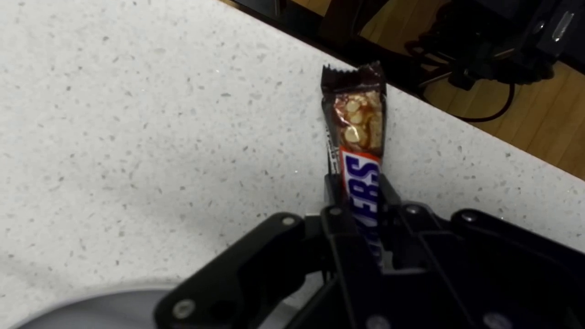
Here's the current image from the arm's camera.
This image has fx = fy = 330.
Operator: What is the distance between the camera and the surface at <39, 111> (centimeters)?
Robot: 16.8 cm
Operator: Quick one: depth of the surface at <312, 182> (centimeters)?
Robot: 17.8 cm
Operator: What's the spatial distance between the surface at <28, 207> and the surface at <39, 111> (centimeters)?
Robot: 5.1 cm
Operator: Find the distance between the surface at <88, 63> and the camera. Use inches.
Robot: 6.5 in
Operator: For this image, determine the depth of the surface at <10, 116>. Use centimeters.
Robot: 16.8 cm
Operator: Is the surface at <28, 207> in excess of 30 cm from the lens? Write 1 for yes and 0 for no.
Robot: 0
